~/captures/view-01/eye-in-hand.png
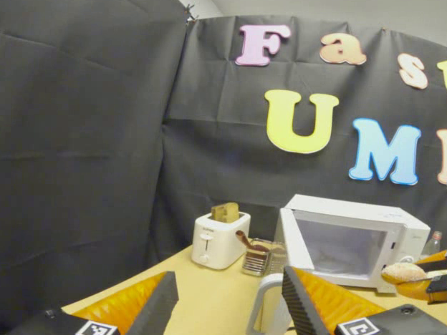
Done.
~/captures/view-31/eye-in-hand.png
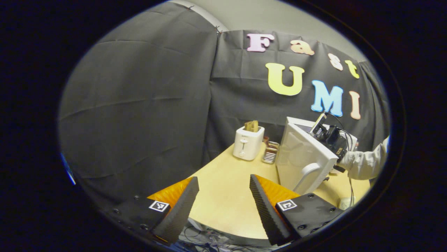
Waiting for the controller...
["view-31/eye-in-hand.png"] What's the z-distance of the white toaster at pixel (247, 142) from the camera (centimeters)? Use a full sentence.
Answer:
Seen from the camera, the white toaster at pixel (247, 142) lies at a depth of 59.2 centimeters.
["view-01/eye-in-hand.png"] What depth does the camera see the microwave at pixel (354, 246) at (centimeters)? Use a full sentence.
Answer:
From where the picture was taken, the microwave at pixel (354, 246) is about 65.3 centimeters away.
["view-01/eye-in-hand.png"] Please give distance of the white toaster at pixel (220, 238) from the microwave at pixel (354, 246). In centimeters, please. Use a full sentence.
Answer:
Going straight from the white toaster at pixel (220, 238) to the microwave at pixel (354, 246) covers 46.4 centimeters.
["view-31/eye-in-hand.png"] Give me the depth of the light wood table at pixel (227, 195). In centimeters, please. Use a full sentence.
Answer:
In camera coordinates, the light wood table at pixel (227, 195) has a depth of 35.0 centimeters.
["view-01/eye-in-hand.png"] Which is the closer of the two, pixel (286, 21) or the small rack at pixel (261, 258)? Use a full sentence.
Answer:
Depth-wise, of pixel (286, 21) and the small rack at pixel (261, 258), the nearer is the small rack at pixel (261, 258).
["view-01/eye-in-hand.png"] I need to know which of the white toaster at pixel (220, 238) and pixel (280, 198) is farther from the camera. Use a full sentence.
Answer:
Comparing how far the white toaster at pixel (220, 238) and pixel (280, 198) are from the camera, the farther is pixel (280, 198).
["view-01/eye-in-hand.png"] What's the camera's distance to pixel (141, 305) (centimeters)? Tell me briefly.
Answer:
The range from the camera to pixel (141, 305) is 9.2 centimeters.
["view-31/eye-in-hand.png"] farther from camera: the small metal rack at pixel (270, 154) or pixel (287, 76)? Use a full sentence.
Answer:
Between pixel (287, 76) and the small metal rack at pixel (270, 154), the one that lies farther from the camera is pixel (287, 76).
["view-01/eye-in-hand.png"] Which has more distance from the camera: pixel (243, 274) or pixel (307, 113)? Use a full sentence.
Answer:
Seen from the camera, of pixel (307, 113) and pixel (243, 274) the further one is pixel (307, 113).
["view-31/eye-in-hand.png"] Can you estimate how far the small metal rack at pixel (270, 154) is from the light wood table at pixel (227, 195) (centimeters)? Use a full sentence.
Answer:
The small metal rack at pixel (270, 154) lies at a distance from the light wood table at pixel (227, 195) of about 36.9 centimeters.
